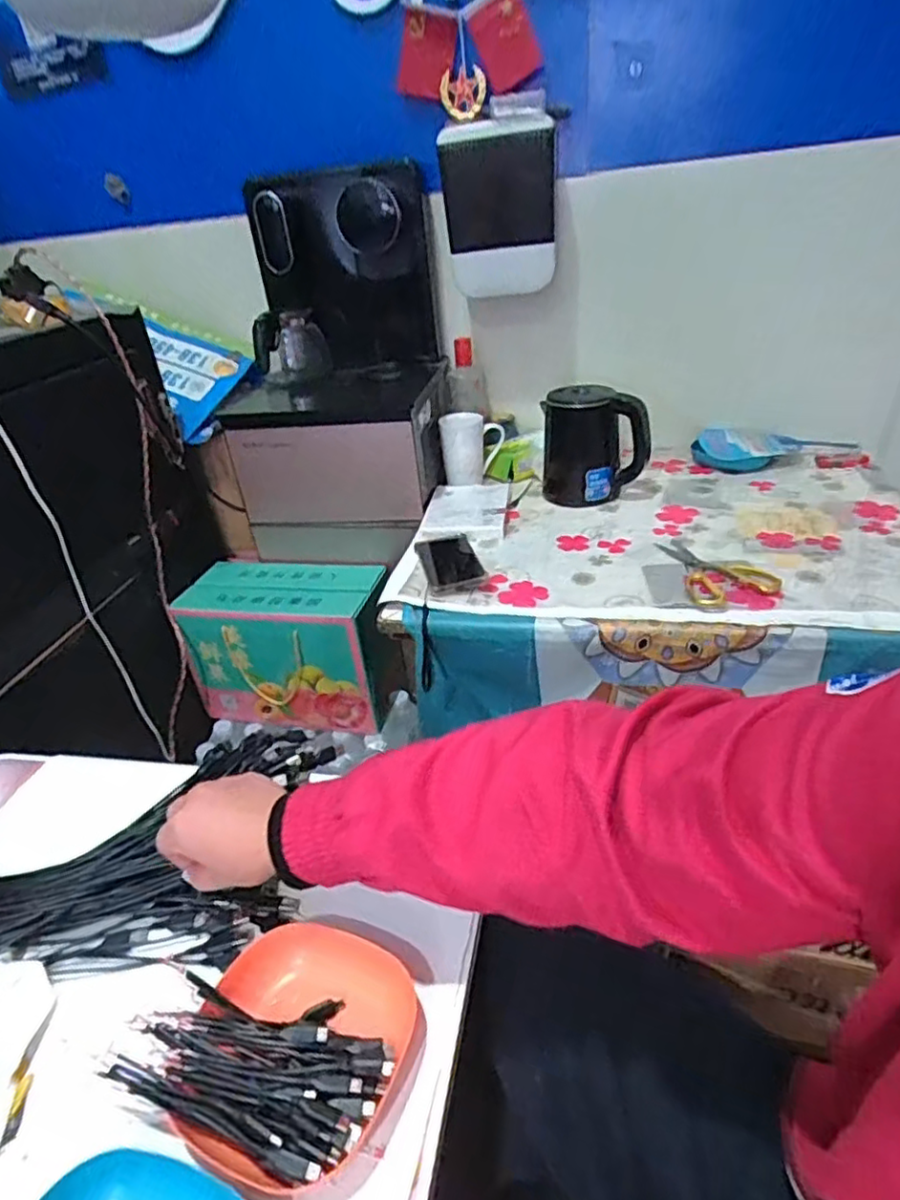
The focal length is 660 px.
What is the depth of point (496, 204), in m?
1.010
